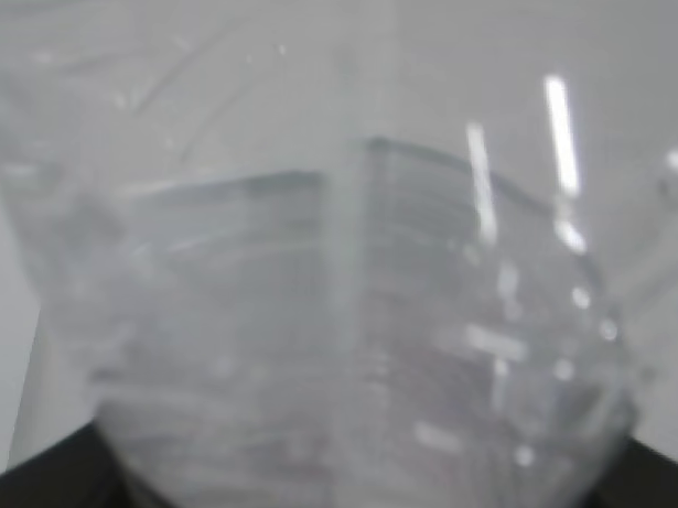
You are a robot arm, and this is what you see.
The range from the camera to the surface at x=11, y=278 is 412 mm.
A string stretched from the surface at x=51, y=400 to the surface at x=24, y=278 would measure 100 mm.
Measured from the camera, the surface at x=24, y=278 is 426 mm away.
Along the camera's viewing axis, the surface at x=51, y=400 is 440 mm out.
